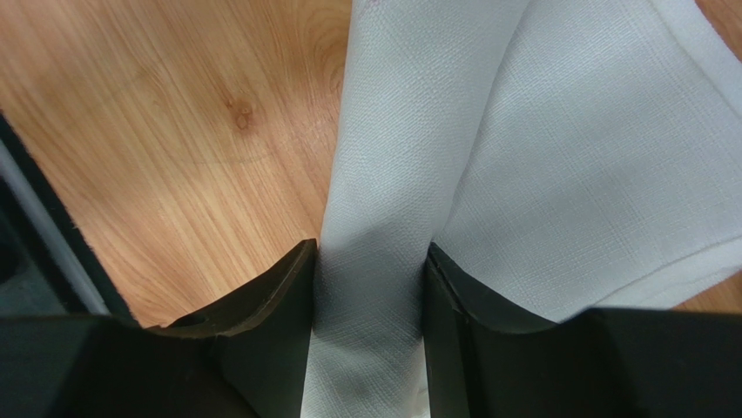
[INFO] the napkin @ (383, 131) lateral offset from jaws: Right by 6 mm
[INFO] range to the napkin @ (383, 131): 120 mm
